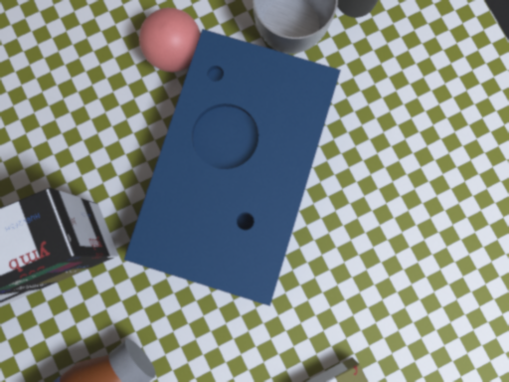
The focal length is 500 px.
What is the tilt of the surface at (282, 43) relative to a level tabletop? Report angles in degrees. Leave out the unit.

86

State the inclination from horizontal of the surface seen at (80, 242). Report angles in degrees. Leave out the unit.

90

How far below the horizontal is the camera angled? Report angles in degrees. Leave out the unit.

83

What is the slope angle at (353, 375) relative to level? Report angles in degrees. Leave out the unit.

1

